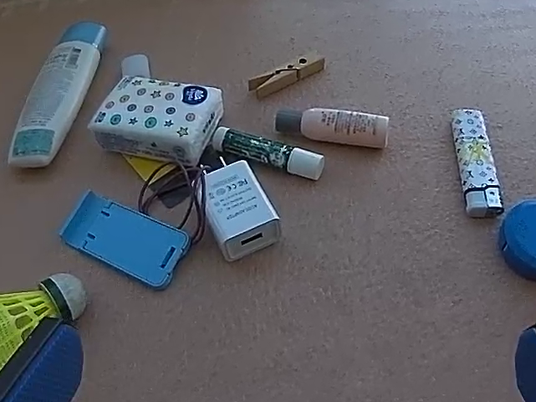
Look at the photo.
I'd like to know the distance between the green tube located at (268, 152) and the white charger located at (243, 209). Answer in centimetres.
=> ~5.0 centimetres
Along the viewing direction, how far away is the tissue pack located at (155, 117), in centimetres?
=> ~31.4 centimetres
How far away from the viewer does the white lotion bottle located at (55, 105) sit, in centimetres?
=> ~33.9 centimetres
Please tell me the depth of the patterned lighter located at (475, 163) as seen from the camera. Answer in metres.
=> ~0.304 metres
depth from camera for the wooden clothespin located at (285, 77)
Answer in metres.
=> ~0.363 metres
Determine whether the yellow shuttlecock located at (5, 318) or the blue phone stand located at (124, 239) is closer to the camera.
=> the yellow shuttlecock
